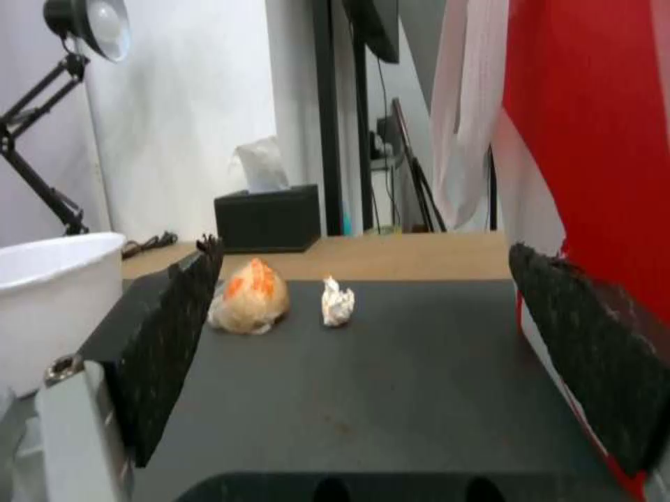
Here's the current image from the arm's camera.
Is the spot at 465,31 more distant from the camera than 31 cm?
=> No.
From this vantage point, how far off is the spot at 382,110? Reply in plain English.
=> The z-distance from the camera to the spot at 382,110 is 287.0 cm.
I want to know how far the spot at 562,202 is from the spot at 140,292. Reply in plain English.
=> The spot at 562,202 and the spot at 140,292 sit about 18.9 cm from each other.
